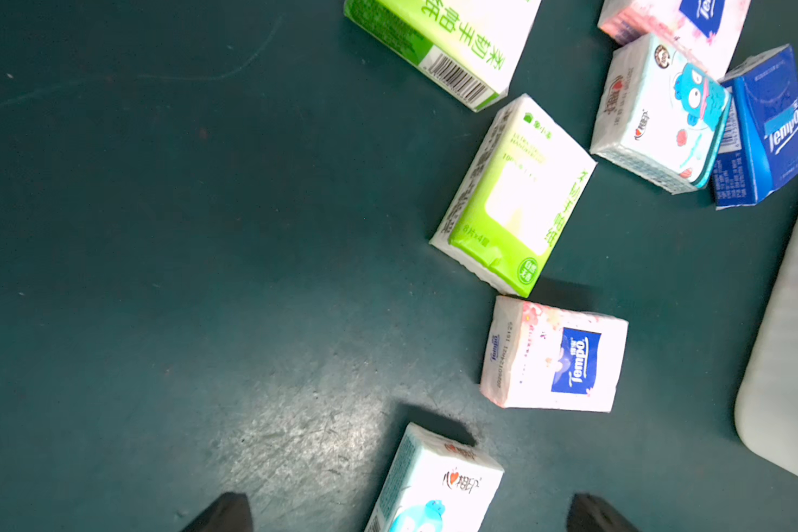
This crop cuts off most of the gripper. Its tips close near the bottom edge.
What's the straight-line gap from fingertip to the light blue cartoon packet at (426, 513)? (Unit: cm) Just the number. 9.1
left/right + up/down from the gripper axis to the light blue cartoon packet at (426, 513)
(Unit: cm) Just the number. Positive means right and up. (0.7, -7.3)
